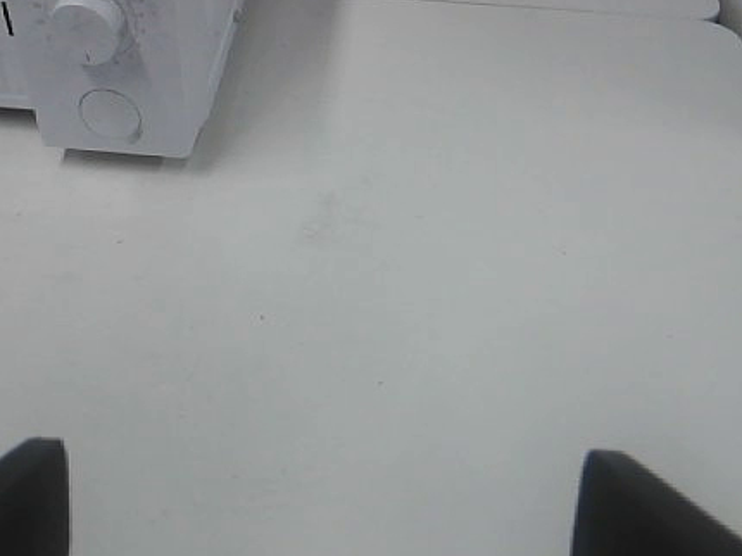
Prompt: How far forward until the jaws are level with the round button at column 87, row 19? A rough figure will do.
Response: approximately 14 inches

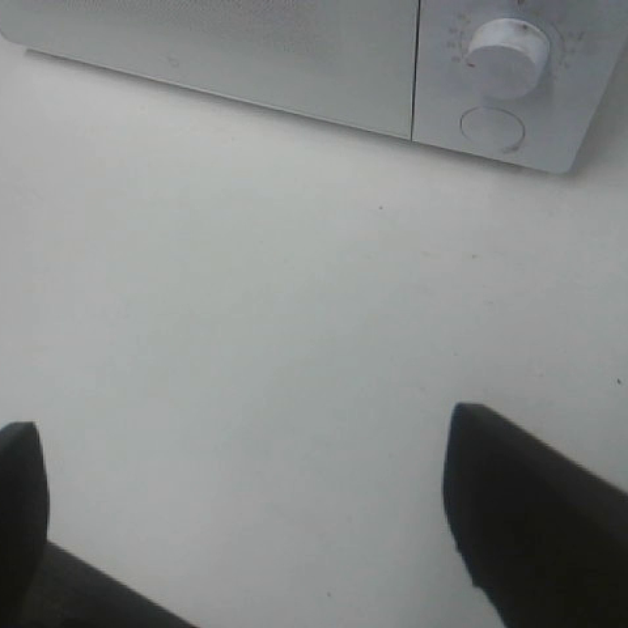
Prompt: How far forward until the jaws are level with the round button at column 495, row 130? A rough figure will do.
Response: approximately 11 inches

